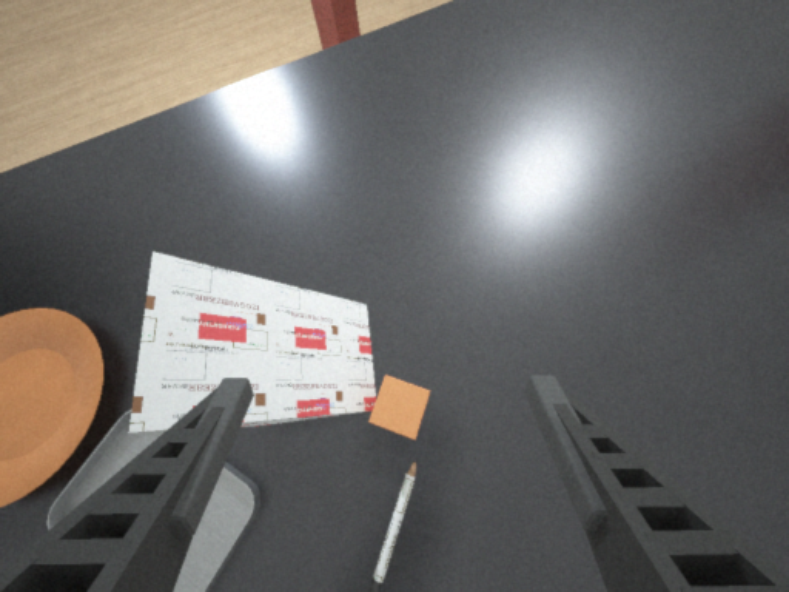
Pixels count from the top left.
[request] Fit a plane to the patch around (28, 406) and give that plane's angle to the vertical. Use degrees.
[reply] 90
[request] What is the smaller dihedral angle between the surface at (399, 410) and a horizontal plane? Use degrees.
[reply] 0
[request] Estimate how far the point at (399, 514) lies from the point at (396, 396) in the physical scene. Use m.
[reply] 0.106
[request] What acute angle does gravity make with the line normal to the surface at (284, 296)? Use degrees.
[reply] 53
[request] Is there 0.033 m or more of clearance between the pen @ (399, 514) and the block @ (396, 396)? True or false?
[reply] False.
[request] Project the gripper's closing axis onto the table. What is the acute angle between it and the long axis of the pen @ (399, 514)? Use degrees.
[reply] 69
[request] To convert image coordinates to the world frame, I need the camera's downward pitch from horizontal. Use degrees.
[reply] 70
